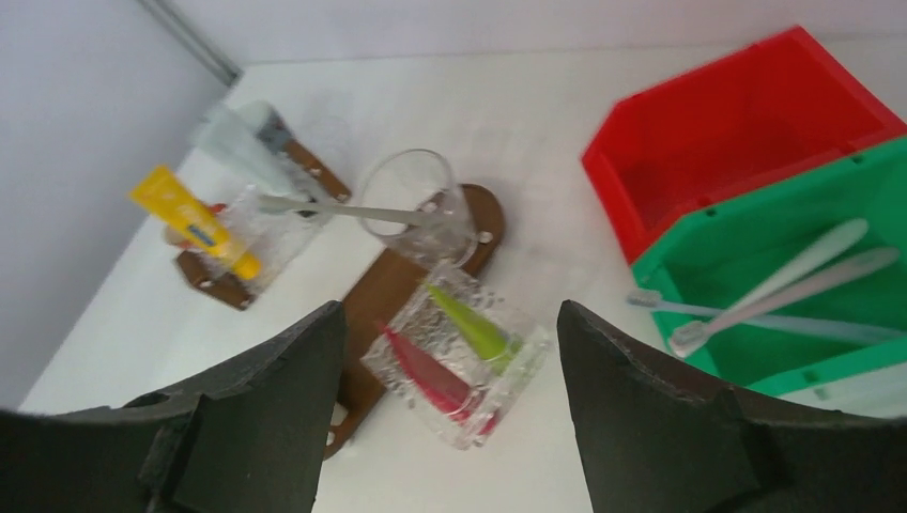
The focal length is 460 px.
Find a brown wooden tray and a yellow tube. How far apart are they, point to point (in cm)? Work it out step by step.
Brown wooden tray: at (379, 294), depth ≈ 44.2 cm
Yellow tube: at (162, 195), depth ≈ 44.8 cm
Offset across the image ≈ 23.5 cm
Depth offset = 44.8 − 44.2 = 0.6 cm
Distance = √(offset across the image² + depth offset²) = √(23.5² + 0.6²) = 23.5 cm
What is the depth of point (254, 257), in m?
0.535
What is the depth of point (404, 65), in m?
0.640
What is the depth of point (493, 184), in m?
0.485
